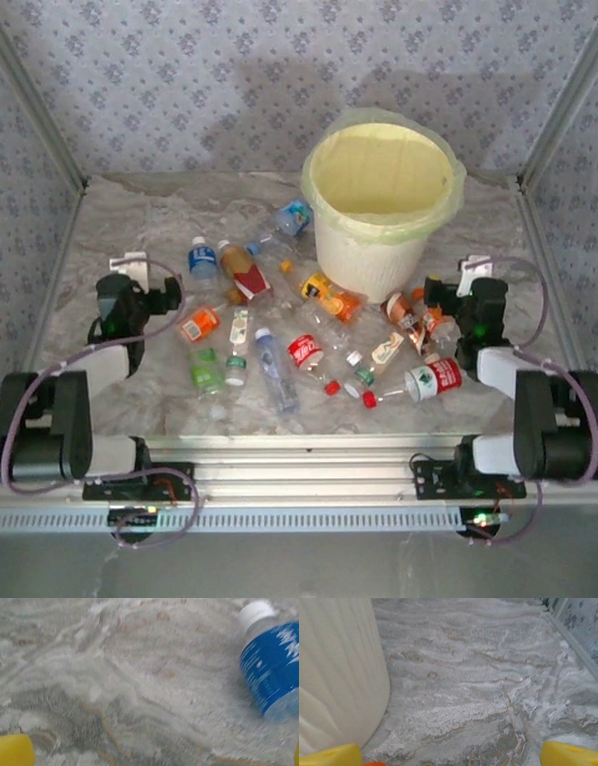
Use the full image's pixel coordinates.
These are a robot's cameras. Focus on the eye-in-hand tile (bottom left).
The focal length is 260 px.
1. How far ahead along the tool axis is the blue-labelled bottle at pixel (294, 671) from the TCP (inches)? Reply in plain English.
Looking down the gripper's axis, the fingertips are behind the blue-labelled bottle at pixel (294, 671) by 2.9 in.
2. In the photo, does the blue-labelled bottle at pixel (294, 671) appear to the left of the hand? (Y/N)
N
